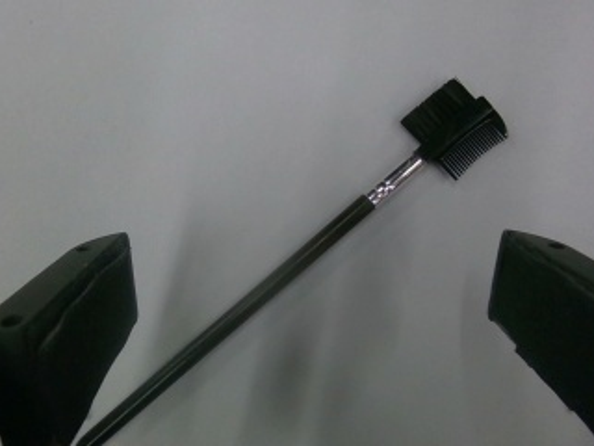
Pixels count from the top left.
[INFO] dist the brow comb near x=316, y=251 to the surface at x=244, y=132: 0.044 meters
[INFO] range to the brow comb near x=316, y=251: 0.125 meters
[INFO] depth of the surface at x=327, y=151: 0.130 meters
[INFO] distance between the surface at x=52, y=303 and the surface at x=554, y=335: 0.089 meters
